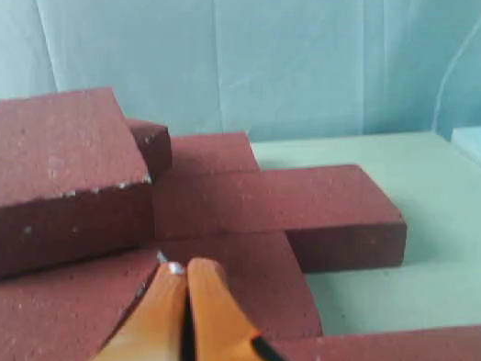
the raised tilted brick at pixel (55, 179) less than 9 cm from the end effector fingertips
no
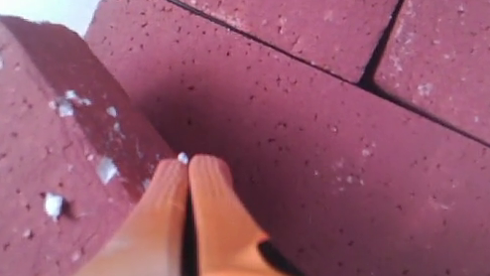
the flat brick at pixel (322, 176) less than 20 cm from the end effector fingertips
yes
